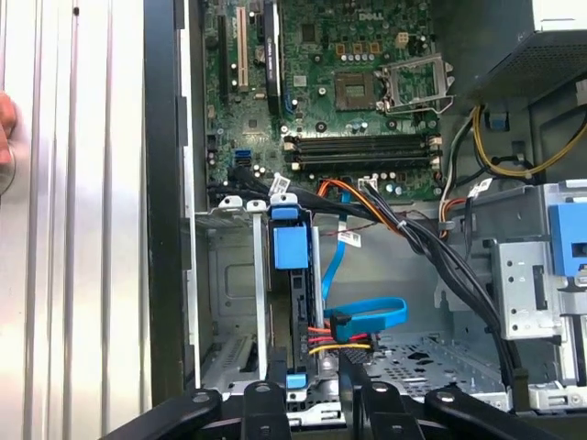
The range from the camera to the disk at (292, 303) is 24.0 cm.
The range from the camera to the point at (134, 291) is 38.9 cm.
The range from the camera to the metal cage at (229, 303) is 39.0 cm.
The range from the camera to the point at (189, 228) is 22.5 cm.
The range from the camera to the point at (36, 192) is 39.6 cm.
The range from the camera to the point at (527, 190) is 25.1 cm.
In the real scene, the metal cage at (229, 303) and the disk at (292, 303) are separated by 16.8 cm, point to point.
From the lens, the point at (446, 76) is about 36.3 cm away.
